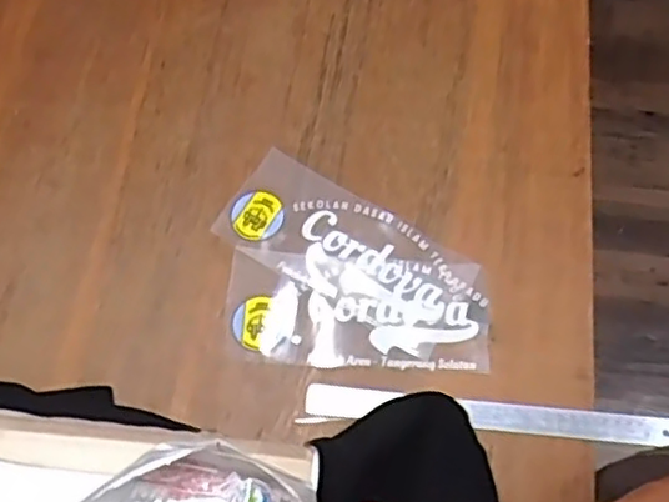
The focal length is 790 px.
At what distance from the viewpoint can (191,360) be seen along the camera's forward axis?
0.740 meters

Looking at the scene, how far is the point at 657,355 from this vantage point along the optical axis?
59.73 inches

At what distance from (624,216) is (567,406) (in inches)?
39.55

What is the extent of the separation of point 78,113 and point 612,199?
1.164 m

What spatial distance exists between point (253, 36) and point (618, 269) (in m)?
1.000

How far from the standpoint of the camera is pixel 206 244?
0.782 metres

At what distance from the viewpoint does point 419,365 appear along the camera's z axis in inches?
28.69

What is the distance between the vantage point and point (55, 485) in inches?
21.05

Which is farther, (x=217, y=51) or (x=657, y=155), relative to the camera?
(x=657, y=155)

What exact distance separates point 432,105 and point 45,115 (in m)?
0.410

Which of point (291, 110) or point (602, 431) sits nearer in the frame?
point (602, 431)

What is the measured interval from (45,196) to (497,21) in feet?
1.686

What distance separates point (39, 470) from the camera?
538mm

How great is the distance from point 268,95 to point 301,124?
0.169ft

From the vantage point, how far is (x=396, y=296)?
75.6cm

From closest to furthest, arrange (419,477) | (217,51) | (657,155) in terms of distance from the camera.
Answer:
(419,477)
(217,51)
(657,155)

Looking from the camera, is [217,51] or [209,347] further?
[217,51]

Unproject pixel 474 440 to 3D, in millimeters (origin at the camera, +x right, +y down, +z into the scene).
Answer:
(123, 165, 687)

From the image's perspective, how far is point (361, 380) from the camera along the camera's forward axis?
728mm

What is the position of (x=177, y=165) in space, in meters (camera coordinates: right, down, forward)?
(-0.160, -0.088, 0.810)

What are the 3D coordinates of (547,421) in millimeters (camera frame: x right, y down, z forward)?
(192, 154, 709)

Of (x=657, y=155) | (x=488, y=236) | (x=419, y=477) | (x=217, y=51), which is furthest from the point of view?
(x=657, y=155)

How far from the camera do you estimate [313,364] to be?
739 millimetres
